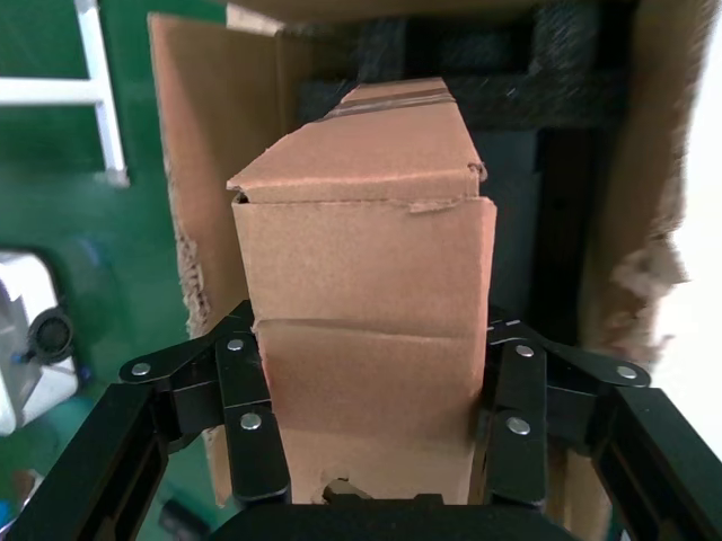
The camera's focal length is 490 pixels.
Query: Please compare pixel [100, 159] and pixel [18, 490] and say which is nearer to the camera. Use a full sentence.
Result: Between pixel [100, 159] and pixel [18, 490], the one more in the foreground is pixel [100, 159].
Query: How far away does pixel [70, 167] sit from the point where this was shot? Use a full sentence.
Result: Pixel [70, 167] sits 1.59 metres from the camera.
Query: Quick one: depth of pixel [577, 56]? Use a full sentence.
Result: The depth of pixel [577, 56] is 0.35 metres.
